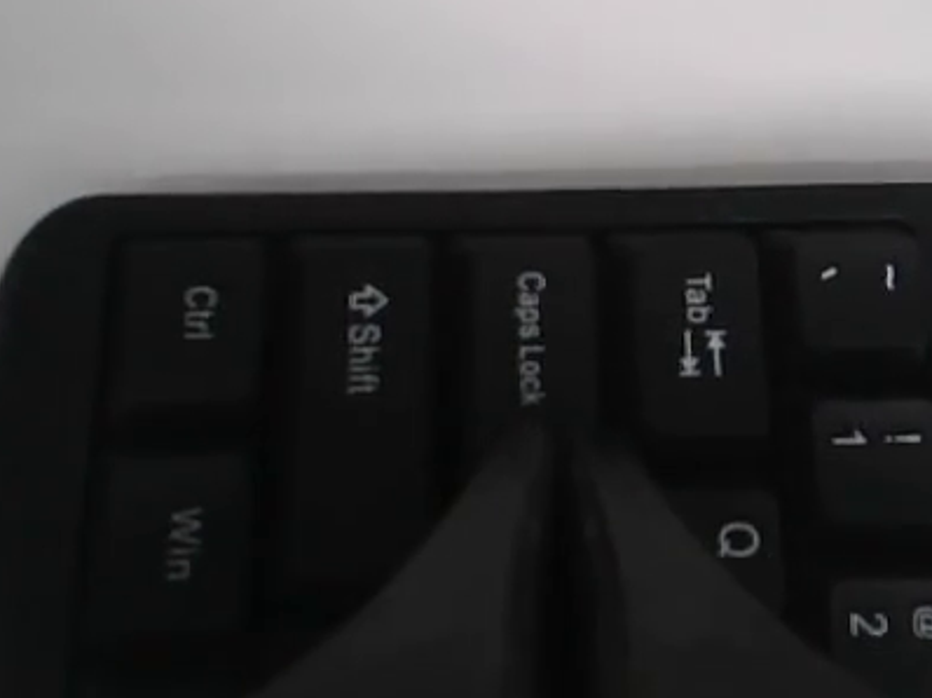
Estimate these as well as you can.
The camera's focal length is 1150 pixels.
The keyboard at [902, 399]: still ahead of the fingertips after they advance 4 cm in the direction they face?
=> No
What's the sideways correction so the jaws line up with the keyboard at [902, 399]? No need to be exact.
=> 4 cm to the right
